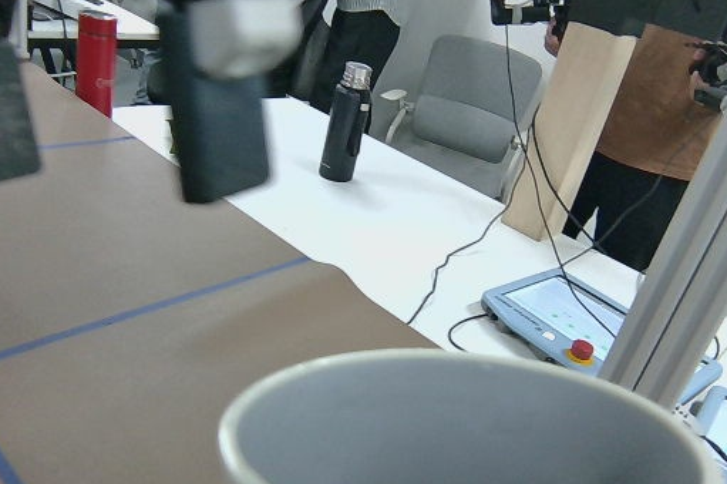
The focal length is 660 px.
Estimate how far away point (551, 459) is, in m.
0.152
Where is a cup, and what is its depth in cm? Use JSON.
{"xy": [541, 476], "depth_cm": 15.4}
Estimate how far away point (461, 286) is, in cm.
103.8
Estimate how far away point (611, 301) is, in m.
1.045
